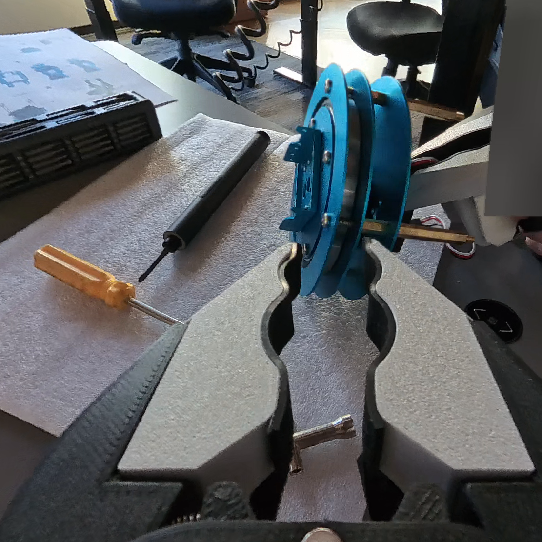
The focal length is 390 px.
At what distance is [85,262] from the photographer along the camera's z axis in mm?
254

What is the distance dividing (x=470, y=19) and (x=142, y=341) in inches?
25.03

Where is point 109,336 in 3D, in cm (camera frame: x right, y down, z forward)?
(-8.6, 3.6, 23.5)

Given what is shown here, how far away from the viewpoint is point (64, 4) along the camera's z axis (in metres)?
2.92

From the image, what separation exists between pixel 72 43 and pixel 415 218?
1.810 feet

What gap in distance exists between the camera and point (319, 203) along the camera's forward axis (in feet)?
0.57

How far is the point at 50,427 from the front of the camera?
20.0 cm

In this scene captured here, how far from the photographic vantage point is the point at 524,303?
0.743 feet

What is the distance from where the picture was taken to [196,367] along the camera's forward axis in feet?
0.28

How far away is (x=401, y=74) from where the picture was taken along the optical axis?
2.19 meters

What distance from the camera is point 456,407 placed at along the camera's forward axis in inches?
2.69

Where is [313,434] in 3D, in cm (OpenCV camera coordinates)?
(2.0, 7.3, 17.3)

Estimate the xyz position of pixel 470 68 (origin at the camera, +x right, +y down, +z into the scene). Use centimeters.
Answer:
(31.7, -32.1, 58.3)

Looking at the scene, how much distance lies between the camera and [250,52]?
2504 mm

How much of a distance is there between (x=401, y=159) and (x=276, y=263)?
80mm
